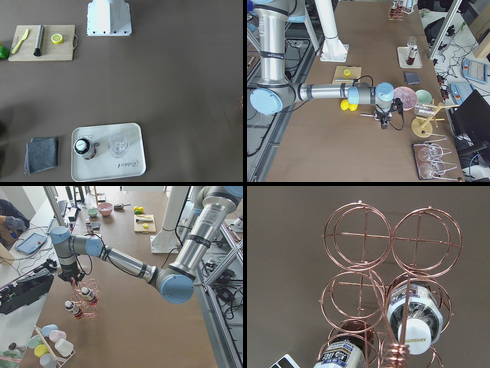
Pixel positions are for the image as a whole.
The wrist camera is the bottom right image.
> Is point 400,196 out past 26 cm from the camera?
Yes
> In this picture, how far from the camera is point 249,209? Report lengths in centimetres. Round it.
50 cm
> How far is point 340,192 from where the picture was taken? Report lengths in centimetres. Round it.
49 cm
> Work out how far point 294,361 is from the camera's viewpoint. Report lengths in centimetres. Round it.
53 cm
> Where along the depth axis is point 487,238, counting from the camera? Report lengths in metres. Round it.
0.47 m
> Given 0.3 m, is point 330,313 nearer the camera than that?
No
